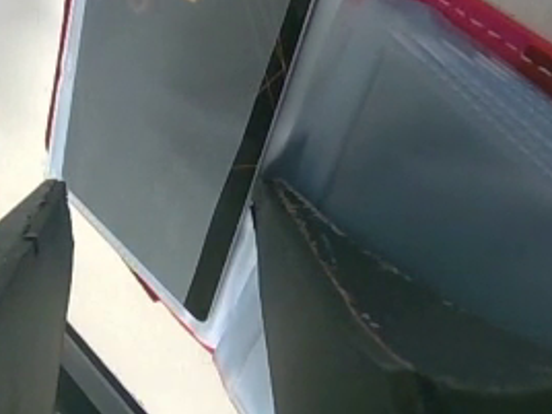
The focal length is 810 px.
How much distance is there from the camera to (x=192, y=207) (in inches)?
6.83

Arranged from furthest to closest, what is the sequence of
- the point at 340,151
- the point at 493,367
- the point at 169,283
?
the point at 169,283 → the point at 340,151 → the point at 493,367

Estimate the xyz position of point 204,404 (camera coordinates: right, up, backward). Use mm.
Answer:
(-18, -49, -207)

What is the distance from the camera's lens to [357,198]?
0.143 meters

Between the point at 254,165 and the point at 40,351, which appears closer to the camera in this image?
the point at 40,351

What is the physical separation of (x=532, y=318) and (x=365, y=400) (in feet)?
0.220

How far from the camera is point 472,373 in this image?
6.9 centimetres

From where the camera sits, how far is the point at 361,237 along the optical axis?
0.146 meters

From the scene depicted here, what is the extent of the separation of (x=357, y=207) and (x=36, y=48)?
4.40 inches

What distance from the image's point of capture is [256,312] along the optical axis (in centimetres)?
17.1

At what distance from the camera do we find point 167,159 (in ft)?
0.573

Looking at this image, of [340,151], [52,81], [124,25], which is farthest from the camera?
[52,81]

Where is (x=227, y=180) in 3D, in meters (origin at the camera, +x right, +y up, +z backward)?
(-0.010, 0.006, -0.163)

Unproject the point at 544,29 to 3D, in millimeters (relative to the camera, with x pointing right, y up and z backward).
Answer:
(36, 24, -112)

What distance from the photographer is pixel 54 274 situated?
12.1cm

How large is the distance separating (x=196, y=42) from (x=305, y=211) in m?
0.048

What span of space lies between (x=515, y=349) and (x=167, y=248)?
116mm

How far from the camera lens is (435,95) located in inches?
4.95

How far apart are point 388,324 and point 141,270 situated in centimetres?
11.9

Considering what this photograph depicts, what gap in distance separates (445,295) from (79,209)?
10.8cm

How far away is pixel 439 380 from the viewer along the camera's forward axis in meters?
0.066

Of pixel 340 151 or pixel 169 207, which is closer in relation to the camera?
pixel 340 151

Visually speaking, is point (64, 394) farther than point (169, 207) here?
Yes
